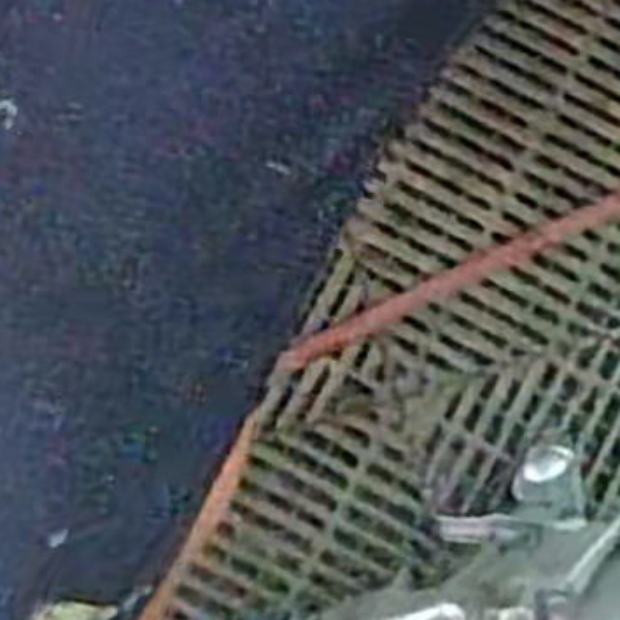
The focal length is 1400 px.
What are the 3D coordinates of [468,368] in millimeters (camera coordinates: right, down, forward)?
(88, 33, 776)

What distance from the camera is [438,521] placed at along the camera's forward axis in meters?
0.75

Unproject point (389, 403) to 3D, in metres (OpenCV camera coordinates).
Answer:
(0.044, 0.052, 0.773)

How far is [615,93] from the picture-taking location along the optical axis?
2.592 ft

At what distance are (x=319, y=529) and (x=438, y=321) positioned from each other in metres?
0.13

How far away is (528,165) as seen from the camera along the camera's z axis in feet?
2.58

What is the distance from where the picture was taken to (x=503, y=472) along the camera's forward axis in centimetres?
76.7

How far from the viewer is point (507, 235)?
30.93 inches

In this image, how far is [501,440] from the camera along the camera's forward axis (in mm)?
769

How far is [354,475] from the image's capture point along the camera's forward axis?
2.524 ft

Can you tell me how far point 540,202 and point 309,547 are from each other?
232mm

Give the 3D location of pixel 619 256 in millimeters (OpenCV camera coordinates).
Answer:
(174, -30, 780)

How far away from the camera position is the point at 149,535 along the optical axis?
0.47 metres

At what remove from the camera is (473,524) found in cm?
73.2
